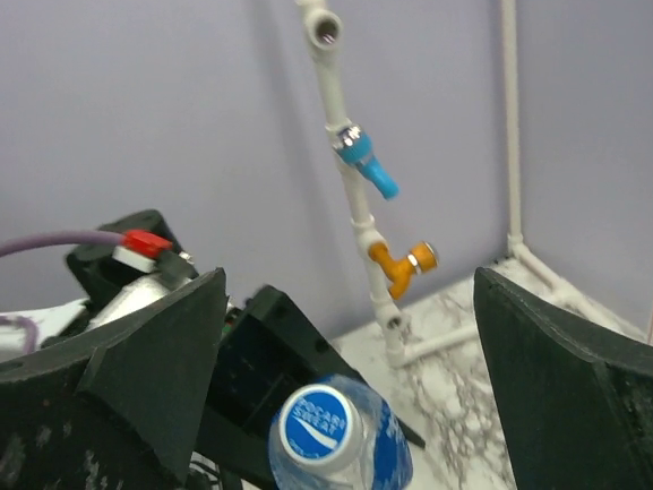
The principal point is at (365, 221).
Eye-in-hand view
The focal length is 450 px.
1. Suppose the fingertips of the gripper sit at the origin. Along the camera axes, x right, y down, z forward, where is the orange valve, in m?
(0.078, 0.028, 0.427)
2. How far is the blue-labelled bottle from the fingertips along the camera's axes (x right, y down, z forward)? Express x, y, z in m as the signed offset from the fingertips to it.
(-0.006, 0.061, 0.018)
